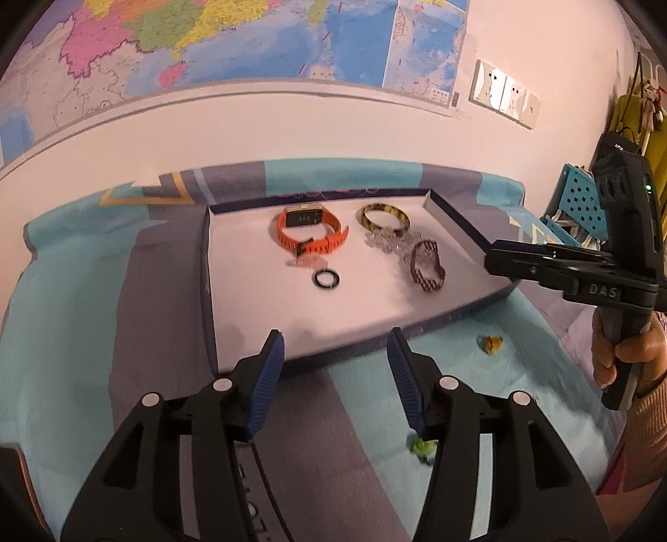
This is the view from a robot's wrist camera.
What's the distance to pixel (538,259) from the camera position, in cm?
13.3cm
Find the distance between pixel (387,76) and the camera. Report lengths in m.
0.280m
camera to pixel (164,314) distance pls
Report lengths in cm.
17.5cm
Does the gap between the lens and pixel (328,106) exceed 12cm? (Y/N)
Y
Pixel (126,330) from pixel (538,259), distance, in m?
0.316m
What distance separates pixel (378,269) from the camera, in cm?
24.7cm
